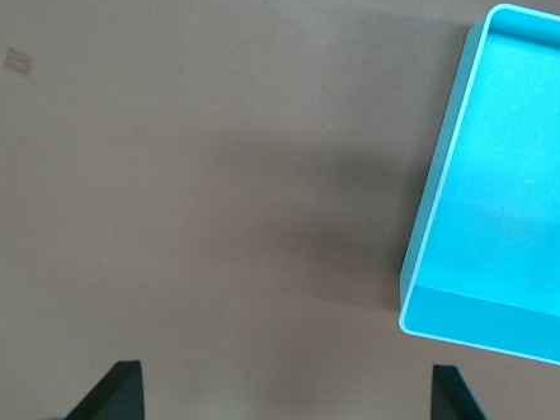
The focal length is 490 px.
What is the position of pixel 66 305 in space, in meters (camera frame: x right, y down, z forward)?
(-0.271, 0.122, 0.656)

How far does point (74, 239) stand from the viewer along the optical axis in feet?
2.051

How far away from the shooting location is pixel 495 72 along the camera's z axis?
0.495 m

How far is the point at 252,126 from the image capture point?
21.70 inches

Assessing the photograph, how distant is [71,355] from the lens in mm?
679

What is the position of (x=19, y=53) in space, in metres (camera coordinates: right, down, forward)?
(-0.287, -0.173, 0.564)

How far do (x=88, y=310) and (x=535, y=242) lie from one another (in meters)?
0.558

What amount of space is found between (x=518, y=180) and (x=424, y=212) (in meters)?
0.126

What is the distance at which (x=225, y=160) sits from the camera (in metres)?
0.568

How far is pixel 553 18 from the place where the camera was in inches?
15.26

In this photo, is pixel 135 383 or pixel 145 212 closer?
pixel 135 383

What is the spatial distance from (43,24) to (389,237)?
1.476 feet

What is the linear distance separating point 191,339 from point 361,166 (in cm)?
31.3

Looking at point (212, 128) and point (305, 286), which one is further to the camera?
point (305, 286)

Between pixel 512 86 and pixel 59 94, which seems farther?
pixel 59 94

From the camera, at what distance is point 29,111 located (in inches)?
22.94

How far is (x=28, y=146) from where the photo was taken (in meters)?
0.596

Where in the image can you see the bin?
[448,178]
